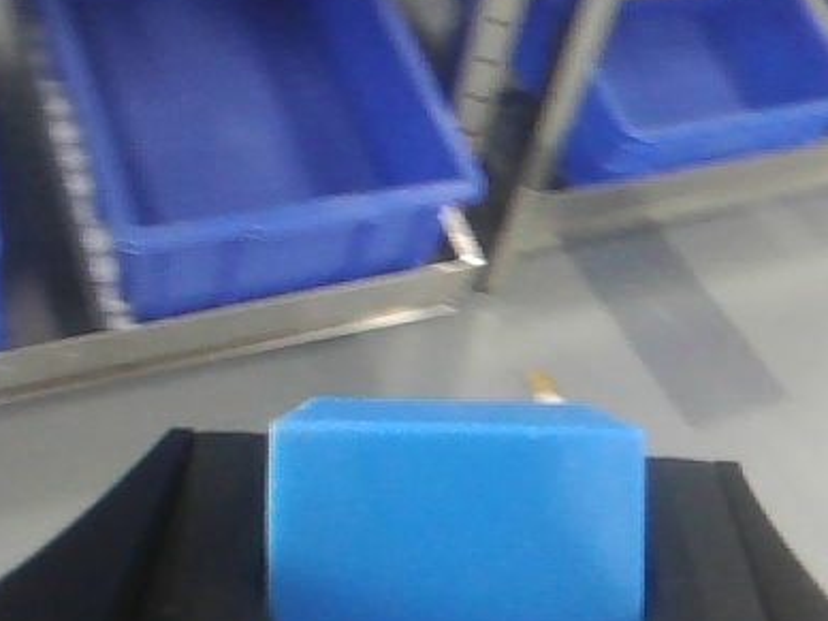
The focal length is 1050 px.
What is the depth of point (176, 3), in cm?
163.9
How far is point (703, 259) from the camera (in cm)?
133.3
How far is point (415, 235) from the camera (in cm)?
134.2
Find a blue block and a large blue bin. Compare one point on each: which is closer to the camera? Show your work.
Blue block: pixel (457, 540), depth: about 9.6 cm
Large blue bin: pixel (707, 75), depth: about 145.2 cm
Comparison: 9.6 < 145.2
Answer: blue block
